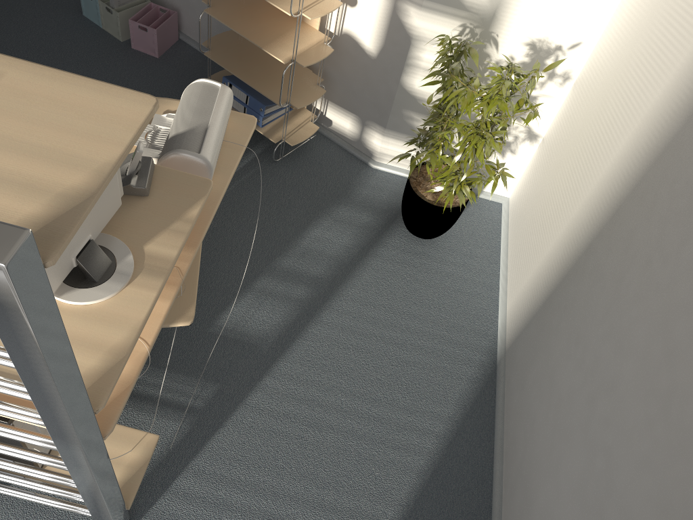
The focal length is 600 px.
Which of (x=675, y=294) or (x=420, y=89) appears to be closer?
(x=675, y=294)

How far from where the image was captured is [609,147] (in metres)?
2.25

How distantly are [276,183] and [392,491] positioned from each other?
1.69 metres

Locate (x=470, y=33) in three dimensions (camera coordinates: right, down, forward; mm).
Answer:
(571, -1047, 2776)

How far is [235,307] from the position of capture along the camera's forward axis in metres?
2.71

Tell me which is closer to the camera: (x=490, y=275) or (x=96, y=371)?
(x=96, y=371)

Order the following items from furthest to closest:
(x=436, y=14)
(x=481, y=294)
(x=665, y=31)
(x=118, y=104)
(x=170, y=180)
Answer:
(x=481, y=294) > (x=436, y=14) > (x=665, y=31) > (x=170, y=180) > (x=118, y=104)

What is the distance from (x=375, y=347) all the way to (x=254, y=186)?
1115mm

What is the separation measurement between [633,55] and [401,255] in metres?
1.37

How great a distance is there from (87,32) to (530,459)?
351 centimetres

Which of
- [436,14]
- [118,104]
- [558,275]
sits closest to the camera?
[118,104]

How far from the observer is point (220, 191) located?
7.03 feet

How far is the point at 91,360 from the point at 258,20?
2.13 metres

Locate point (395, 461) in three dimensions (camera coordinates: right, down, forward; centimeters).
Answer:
(20, 81, 241)

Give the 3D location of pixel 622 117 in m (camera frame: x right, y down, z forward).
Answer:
(1.01, -0.52, 2.20)

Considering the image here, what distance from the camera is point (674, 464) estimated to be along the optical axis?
1.39 metres

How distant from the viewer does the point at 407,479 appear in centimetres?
237

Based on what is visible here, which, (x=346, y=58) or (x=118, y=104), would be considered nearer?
(x=118, y=104)

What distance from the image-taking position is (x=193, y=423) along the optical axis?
235 centimetres

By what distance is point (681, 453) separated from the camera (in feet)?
4.52

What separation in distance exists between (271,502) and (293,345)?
26.4 inches

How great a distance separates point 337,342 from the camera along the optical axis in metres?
2.70

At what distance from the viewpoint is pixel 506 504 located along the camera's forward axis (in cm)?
231
